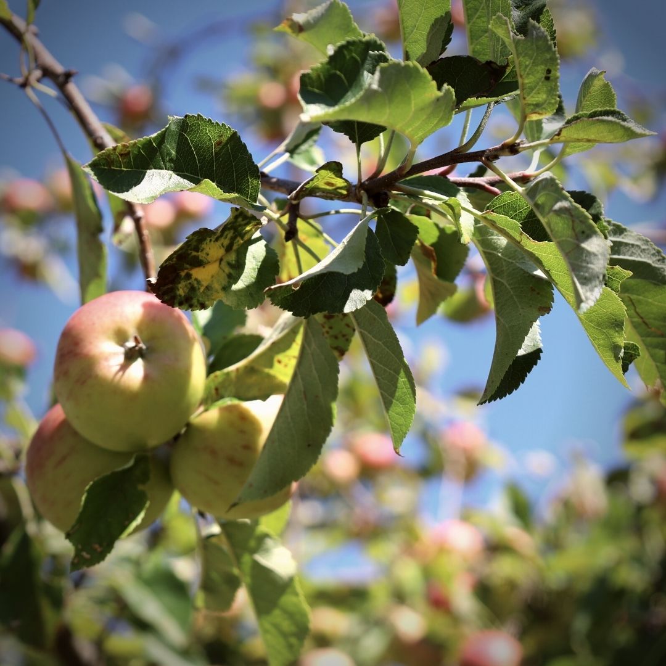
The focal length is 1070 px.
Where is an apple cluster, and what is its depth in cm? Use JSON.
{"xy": [143, 415], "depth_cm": 46.4}
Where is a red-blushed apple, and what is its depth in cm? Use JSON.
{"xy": [129, 371], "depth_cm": 46.2}
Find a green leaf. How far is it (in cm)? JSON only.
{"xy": [298, 419], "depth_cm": 46.7}
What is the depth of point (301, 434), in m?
0.465
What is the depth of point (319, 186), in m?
0.443
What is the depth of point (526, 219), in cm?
42.7
